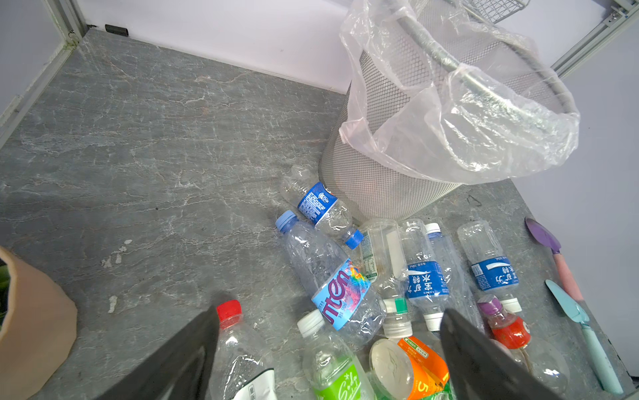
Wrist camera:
If I drew a straight line from the orange label at [429, 365] to the multicoloured label at [338, 297], how long would it be, in centimeters? Reply in plain English.
The distance is about 14 centimeters.

Give your best guess for how wide the multicoloured label at [338, 297] is. In centimeters, please. Reply in plain English.
Around 5 centimeters across.

How long is the multicoloured label at [338, 297] at its longest point, in centimeters? Reply in plain English.
Roughly 8 centimeters.

